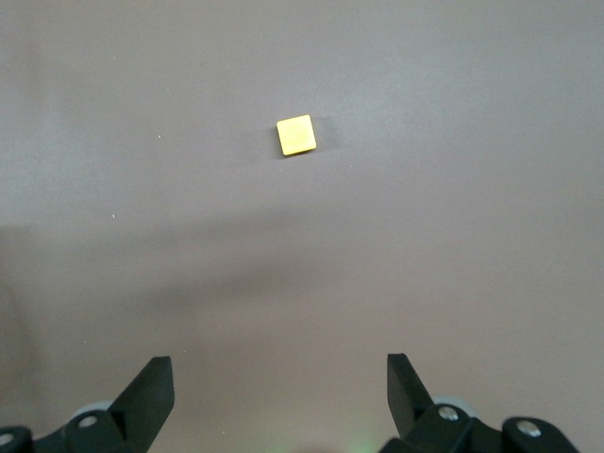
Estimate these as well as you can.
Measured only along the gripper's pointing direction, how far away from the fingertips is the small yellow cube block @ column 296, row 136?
About 393 mm along the axis.
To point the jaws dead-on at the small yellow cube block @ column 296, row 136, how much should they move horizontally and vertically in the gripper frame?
It's 3 mm to the right and 150 mm up in the gripper's frame.
